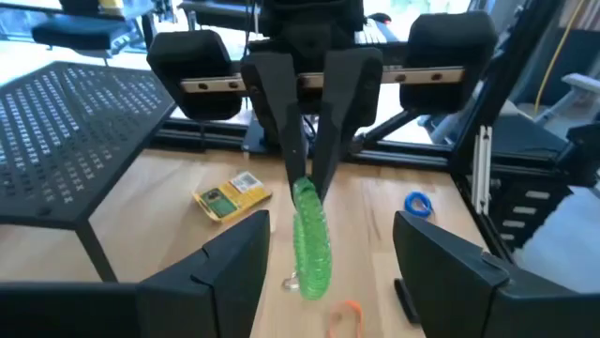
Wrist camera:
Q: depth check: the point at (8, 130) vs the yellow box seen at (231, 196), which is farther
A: The yellow box seen at (231, 196).
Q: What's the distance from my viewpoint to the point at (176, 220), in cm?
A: 45.1 centimeters.
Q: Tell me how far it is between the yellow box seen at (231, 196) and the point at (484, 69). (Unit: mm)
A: 400 millimeters.
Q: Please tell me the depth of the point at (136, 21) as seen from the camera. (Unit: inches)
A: 80.0 inches.
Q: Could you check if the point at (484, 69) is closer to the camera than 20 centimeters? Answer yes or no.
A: Yes.
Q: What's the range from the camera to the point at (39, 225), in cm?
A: 24.9 centimeters.
